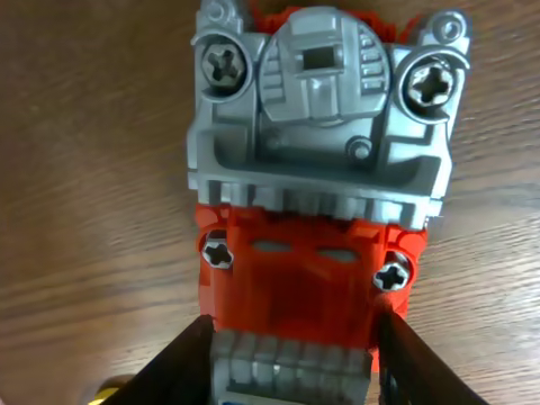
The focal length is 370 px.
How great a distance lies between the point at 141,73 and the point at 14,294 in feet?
0.446

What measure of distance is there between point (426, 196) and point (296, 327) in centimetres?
4.3

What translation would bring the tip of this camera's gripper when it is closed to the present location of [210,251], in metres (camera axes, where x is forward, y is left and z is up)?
(0.001, 0.020, 0.022)

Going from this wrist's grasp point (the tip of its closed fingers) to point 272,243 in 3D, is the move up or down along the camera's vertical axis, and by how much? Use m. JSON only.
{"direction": "up", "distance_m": 0.025}

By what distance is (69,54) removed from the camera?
146mm

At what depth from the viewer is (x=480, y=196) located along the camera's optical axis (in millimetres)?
130

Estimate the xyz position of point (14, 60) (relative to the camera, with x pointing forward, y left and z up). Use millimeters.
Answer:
(152, 104, 58)

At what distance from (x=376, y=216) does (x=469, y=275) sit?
84mm

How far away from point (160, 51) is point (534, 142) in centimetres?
13.9

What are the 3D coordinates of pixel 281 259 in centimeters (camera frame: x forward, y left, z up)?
(8.6, -0.3, -1.3)

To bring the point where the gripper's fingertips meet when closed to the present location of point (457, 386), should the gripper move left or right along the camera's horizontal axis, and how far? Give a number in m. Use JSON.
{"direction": "right", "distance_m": 0.027}

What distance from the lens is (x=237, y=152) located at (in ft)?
0.291

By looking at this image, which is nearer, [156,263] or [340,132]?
[340,132]

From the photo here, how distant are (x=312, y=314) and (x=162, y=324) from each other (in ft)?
0.379

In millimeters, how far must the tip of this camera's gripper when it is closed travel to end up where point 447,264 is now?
81

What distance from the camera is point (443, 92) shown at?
0.078 meters

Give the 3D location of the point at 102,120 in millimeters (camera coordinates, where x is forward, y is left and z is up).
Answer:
(152, 68, 33)

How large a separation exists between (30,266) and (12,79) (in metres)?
0.088

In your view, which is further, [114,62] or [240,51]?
[114,62]

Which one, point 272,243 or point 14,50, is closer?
point 272,243

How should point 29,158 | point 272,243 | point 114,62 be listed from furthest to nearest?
point 29,158, point 114,62, point 272,243

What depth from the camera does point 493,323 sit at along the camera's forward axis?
0.144 meters

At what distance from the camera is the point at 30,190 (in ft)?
0.557

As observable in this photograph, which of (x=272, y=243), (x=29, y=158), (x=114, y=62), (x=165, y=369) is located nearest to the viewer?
(x=165, y=369)

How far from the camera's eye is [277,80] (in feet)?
0.272

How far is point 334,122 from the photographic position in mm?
83

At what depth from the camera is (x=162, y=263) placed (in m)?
0.168
